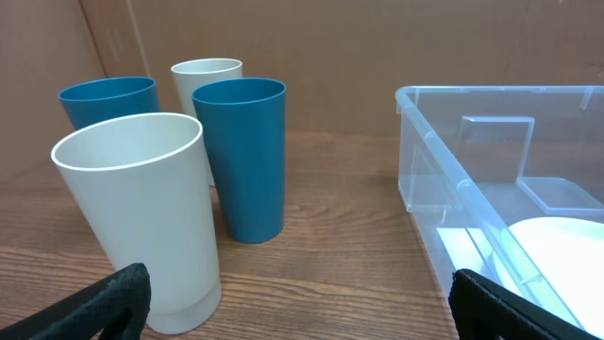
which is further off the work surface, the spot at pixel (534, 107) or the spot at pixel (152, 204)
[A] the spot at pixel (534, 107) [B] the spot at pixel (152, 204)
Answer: B
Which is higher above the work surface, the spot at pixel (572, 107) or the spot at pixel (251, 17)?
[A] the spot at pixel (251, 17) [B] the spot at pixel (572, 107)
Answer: A
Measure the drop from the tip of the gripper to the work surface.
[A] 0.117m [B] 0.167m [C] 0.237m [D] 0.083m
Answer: B
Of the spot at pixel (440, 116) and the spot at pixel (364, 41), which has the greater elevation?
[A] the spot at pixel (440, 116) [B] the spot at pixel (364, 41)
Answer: B
